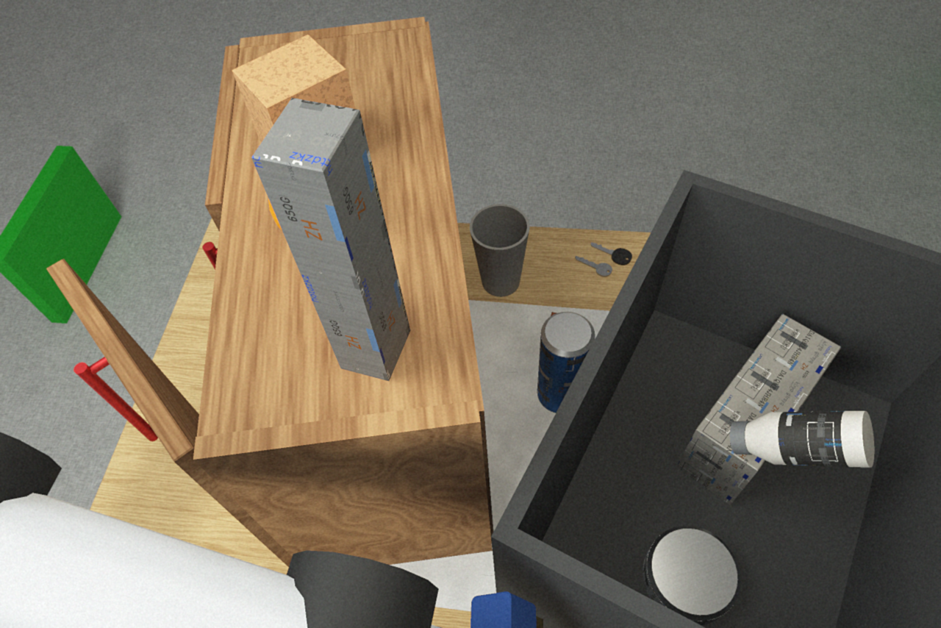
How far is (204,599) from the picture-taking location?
325 millimetres

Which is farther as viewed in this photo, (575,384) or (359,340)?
(575,384)

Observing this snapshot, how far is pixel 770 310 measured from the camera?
29.17 inches

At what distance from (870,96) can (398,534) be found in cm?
201.6

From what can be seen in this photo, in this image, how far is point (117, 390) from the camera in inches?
62.08

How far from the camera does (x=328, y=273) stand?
36.8 centimetres

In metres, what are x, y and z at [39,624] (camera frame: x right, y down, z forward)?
(-0.191, 0.138, 0.306)

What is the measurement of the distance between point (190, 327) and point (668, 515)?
1.992 ft

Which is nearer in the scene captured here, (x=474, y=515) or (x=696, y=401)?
(x=474, y=515)

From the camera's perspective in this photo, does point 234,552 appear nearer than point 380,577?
No

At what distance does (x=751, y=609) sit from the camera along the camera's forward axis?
0.649 meters

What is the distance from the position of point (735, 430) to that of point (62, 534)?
52.0cm

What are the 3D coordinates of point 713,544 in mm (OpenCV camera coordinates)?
(229, 217, 650)

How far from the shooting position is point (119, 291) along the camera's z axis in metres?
1.736

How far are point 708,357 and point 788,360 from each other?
123mm

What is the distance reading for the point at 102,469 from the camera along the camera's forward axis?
4.828 feet

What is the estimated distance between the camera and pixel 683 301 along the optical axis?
801mm

